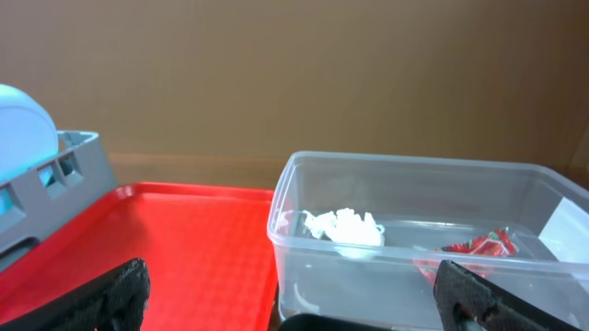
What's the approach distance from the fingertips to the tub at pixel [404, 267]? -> 10 cm.
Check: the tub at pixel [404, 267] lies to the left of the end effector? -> No.
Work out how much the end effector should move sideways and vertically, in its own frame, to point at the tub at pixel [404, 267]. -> 9 cm to the right, 9 cm down.
